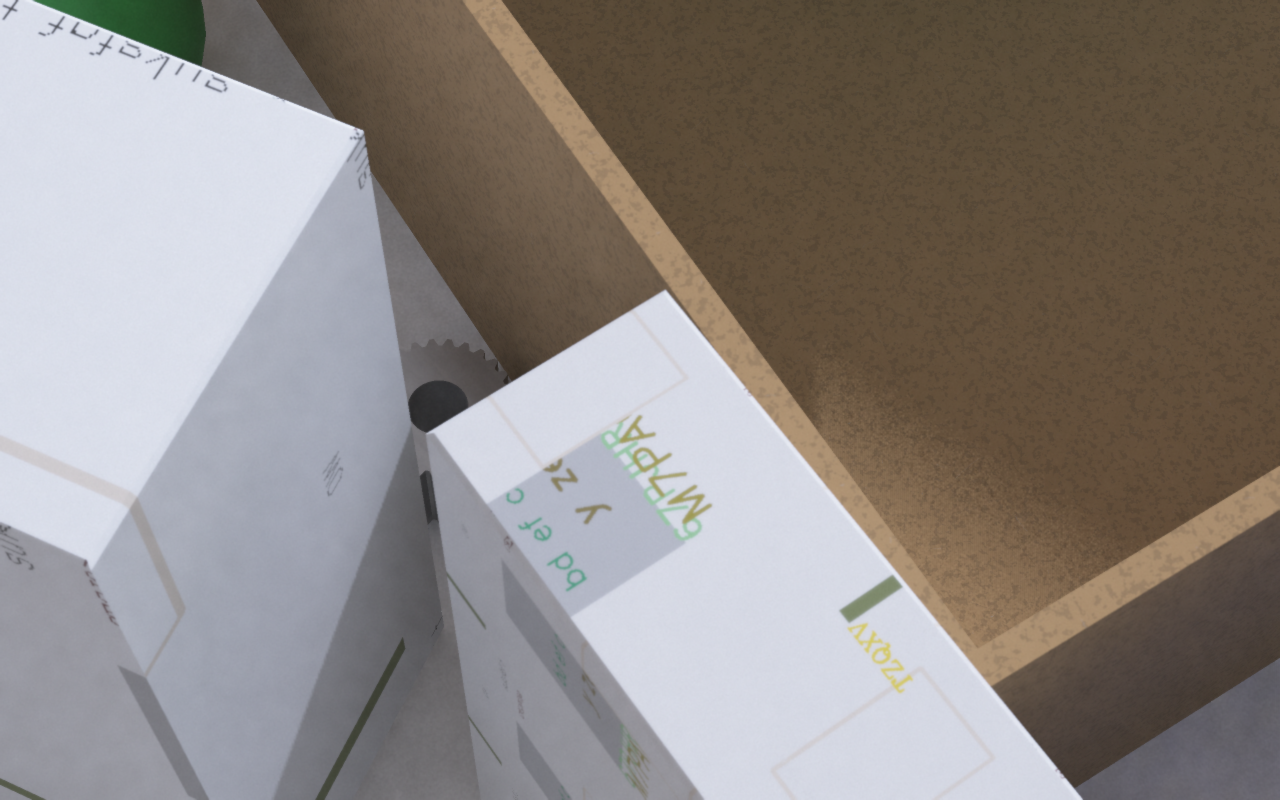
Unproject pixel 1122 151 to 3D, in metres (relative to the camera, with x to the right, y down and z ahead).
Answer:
(0.109, -0.056, 0.489)

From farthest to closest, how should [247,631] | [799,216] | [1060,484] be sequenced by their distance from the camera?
[799,216]
[1060,484]
[247,631]

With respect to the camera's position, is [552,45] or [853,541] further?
[552,45]

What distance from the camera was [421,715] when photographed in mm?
427

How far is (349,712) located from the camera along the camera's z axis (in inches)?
15.35

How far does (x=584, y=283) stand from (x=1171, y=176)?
17.2 centimetres

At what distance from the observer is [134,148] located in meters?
0.279

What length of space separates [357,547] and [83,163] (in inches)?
3.81

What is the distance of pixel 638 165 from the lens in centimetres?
48.4

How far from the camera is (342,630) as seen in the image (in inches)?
14.35

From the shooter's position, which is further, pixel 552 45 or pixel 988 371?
pixel 552 45

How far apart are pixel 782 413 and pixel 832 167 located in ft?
0.562

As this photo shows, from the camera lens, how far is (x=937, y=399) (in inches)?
18.04

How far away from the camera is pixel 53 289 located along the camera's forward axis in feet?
0.882

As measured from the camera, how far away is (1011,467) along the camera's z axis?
0.451m

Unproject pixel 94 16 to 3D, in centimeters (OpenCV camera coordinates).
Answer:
(-10.9, -7.6, 43.3)

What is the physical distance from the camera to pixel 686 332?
281 millimetres

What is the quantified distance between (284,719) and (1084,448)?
0.186 metres

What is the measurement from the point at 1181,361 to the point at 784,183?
0.310 ft

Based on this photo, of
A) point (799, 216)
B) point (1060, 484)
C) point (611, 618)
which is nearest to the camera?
point (611, 618)

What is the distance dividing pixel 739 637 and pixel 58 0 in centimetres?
23.7

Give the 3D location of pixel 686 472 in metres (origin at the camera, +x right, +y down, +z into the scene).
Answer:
(0.006, 0.009, 0.271)
